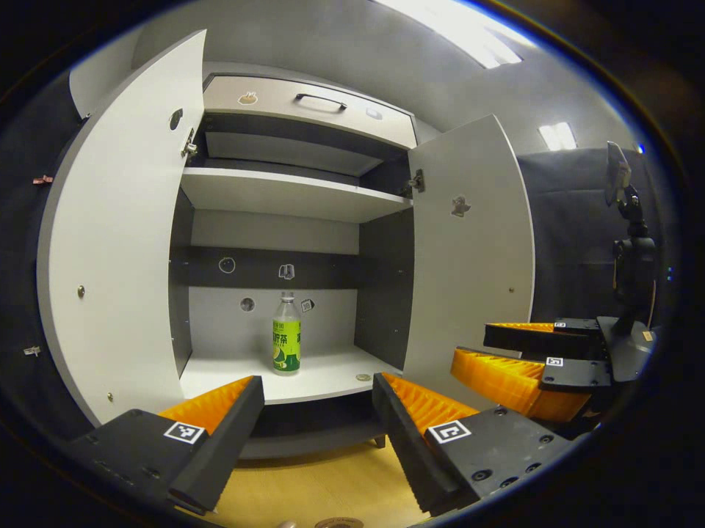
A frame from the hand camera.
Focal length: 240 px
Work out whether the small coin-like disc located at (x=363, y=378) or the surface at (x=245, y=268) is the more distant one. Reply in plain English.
Between the small coin-like disc located at (x=363, y=378) and the surface at (x=245, y=268), the more distant from the lens is the surface at (x=245, y=268).
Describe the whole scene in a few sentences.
A white and dark grey cabinet stands with both of its doors open, and a bottle with a green label sits on a shelf inside. Black and orange gripper fingers reach in from the bottom of the view, with more black and orange parts at the right. The doors and the inside of the cabinet have a few small stickers on them, and bright lights shine overhead.
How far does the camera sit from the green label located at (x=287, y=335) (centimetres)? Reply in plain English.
In camera coordinates, the green label located at (x=287, y=335) has a depth of 45.8 cm.
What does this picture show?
It shows a fisheye view of gripper fingers in front of an open cabinet with a green-labelled bottle inside.
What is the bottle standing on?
It is standing on a white shelf inside the cabinet.
